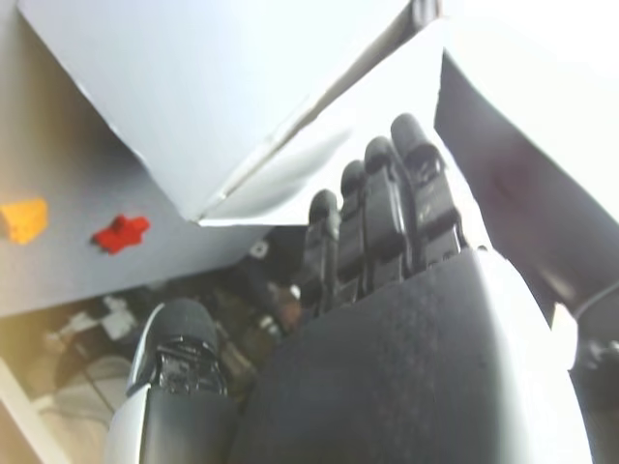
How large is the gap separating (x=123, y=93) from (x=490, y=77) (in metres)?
0.399

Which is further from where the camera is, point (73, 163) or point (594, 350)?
point (594, 350)

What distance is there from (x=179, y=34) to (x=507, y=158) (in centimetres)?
42.4

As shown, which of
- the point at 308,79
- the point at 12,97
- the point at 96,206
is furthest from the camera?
the point at 96,206

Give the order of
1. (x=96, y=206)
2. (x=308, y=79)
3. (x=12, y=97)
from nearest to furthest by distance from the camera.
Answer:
(x=308, y=79)
(x=12, y=97)
(x=96, y=206)

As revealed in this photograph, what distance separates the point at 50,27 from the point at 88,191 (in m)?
0.188

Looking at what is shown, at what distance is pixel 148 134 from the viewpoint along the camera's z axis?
14.8 cm

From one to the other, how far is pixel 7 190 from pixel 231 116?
0.820ft

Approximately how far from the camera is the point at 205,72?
137 mm

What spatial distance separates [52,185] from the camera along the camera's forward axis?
0.279 m

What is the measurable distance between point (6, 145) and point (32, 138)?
0.017 m

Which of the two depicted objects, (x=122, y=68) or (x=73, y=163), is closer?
(x=122, y=68)

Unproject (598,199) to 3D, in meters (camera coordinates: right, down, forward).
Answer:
(0.327, -0.058, 0.385)

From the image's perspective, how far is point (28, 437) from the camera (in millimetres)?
465

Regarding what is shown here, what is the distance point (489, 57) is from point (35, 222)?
0.502 m

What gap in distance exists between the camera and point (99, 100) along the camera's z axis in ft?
0.511

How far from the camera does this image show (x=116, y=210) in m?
0.364

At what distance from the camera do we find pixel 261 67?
0.131 m

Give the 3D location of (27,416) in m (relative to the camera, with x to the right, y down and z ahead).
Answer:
(-0.486, 0.272, 0.493)

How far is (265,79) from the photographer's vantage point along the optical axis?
130mm

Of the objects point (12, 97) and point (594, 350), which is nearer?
point (12, 97)

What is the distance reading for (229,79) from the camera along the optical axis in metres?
0.134

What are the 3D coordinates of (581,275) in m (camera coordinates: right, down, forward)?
(0.343, 0.039, 0.432)
